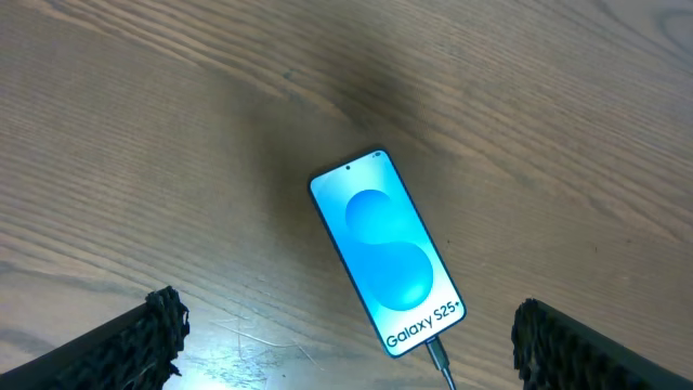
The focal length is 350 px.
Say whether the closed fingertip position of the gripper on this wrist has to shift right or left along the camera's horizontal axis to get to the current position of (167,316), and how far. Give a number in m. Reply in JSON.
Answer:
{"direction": "left", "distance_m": 0.047}

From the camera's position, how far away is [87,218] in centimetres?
26.2

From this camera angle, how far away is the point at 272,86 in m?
0.304

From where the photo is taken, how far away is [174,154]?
0.920 ft

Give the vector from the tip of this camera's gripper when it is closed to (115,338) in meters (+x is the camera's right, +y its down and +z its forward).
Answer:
(-0.048, -0.004, -0.023)

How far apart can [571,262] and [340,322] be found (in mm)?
218

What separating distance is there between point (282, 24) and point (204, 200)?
6.80 inches

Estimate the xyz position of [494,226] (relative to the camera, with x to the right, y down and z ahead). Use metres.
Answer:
(0.129, 0.028, 0.314)

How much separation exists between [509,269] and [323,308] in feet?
0.545

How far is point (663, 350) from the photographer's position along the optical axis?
0.318 m

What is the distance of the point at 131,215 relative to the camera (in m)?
0.267

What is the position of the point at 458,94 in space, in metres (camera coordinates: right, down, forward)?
(0.103, -0.095, 0.333)

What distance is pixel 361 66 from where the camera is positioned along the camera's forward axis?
0.322 meters

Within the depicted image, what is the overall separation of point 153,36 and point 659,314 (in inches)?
20.43

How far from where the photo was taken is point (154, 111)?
0.284 metres

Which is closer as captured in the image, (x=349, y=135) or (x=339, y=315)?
(x=339, y=315)

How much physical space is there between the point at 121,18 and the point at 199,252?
0.209m

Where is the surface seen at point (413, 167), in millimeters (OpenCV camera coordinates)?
(56, -25, 312)

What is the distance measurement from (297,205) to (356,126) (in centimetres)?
8.7

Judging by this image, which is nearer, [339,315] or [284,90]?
[339,315]

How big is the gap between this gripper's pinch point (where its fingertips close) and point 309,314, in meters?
0.192

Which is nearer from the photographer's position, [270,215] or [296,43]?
[270,215]

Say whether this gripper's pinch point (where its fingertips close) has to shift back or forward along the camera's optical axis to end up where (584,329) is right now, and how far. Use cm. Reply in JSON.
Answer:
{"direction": "back", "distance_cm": 2.0}

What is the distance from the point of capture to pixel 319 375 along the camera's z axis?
268mm

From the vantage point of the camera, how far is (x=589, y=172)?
341 mm
